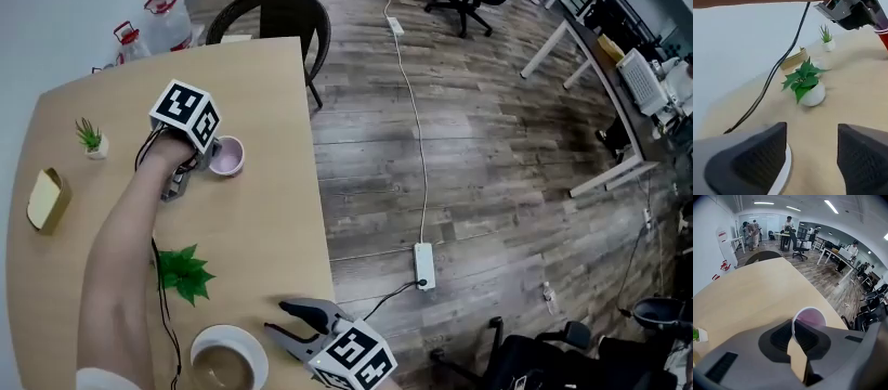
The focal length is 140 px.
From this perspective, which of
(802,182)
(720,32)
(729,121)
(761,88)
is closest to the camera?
(802,182)

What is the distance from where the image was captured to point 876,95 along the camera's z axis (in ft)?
0.730

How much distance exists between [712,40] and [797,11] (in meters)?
0.697

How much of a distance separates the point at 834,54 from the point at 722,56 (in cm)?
74.1

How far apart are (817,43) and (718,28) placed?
0.717m

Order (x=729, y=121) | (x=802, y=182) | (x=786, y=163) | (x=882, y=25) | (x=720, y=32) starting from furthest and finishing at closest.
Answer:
(x=720, y=32) > (x=729, y=121) > (x=882, y=25) > (x=786, y=163) > (x=802, y=182)

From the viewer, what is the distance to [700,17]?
761mm

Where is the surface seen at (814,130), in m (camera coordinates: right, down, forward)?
(0.040, 0.059, 0.245)

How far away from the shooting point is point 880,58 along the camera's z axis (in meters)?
0.315

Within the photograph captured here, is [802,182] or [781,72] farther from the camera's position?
[781,72]

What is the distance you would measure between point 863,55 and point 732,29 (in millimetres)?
868

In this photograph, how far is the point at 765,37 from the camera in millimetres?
959

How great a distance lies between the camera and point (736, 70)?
938mm

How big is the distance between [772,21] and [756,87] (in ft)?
1.901

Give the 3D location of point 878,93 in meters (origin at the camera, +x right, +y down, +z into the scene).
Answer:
(0.159, 0.000, 0.223)

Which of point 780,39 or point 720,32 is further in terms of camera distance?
point 780,39

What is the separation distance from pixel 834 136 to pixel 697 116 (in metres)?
0.976

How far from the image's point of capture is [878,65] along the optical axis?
29.3 centimetres

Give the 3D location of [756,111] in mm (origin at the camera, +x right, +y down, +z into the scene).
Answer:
(-104, 44, 439)

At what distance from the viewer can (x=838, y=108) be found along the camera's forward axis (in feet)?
0.839

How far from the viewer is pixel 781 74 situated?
26.76 inches

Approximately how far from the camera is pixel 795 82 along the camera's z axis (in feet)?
0.887

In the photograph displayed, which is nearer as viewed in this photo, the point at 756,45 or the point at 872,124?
the point at 872,124
